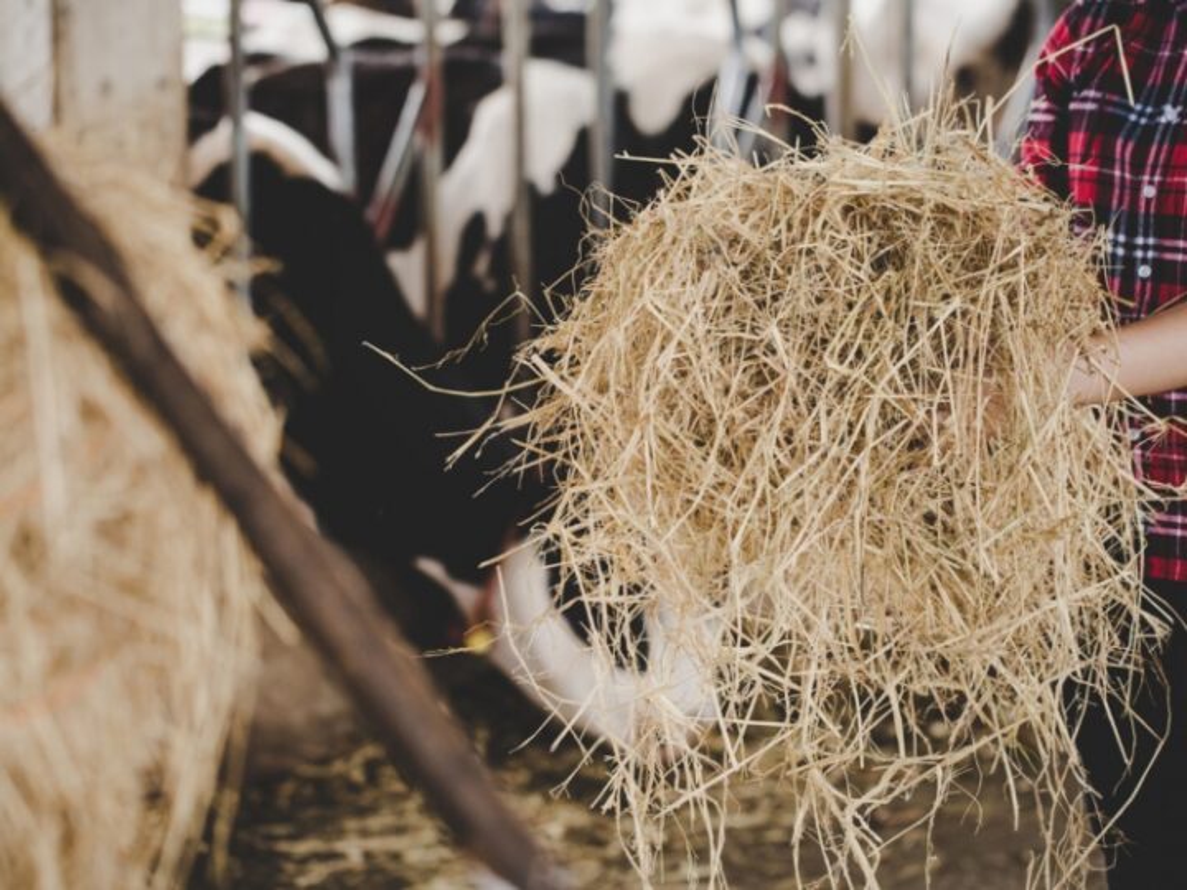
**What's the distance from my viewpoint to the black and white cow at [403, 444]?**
I'd estimate 2.85 metres.

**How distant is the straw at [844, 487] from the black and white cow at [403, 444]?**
Just about 1.18 metres.

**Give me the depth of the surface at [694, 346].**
1.80 metres, roughly.

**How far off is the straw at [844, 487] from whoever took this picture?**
It's 1.77 metres away.

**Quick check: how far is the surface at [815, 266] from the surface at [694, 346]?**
My estimate is 0.12 metres.

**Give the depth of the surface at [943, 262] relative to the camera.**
1.78 metres or so.

